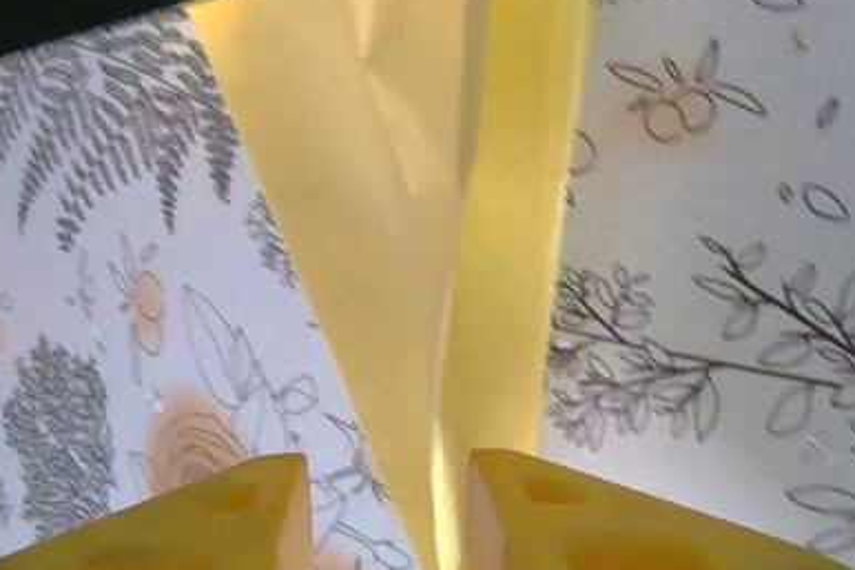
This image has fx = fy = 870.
In the gripper's forward direction, the gap from the tips to the pale-yellow paper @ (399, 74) measures 5 cm.
To line the gripper up with the pale-yellow paper, it should move 0 cm right and 3 cm up.
